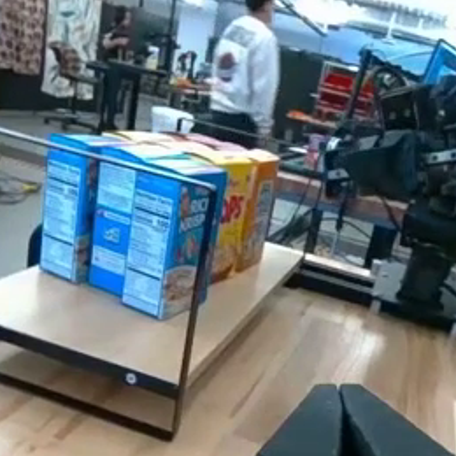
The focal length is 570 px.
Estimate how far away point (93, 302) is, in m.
0.470
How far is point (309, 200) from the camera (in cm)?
177.9
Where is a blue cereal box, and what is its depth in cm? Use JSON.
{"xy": [171, 204], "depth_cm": 43.4}
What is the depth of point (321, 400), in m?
0.097
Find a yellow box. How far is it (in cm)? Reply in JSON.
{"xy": [263, 176], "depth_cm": 60.7}
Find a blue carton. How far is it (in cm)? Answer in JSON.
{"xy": [72, 169], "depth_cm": 46.3}
